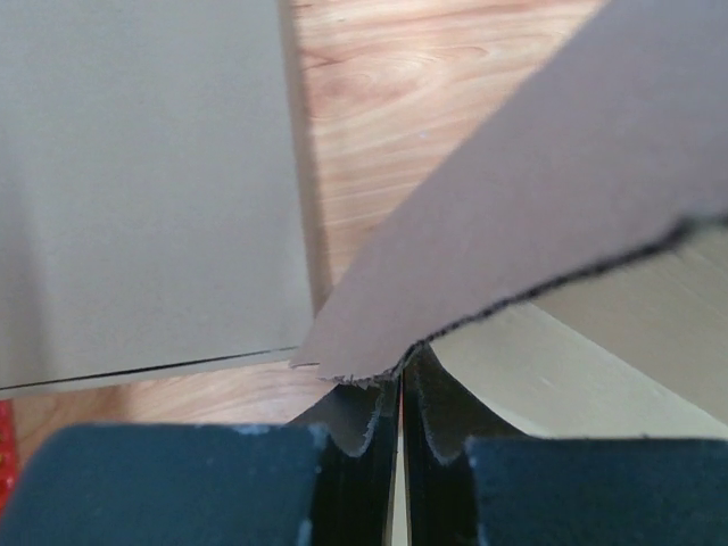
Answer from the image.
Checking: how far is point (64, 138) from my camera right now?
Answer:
Close to 10.9 inches.
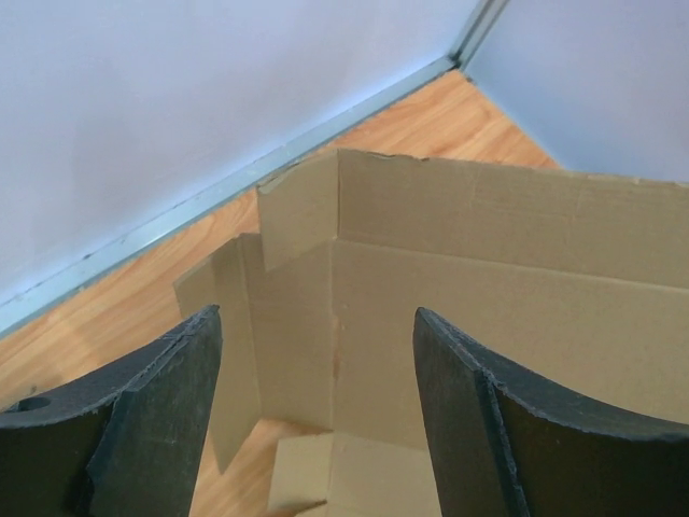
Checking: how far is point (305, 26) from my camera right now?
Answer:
Close to 16.7 inches.
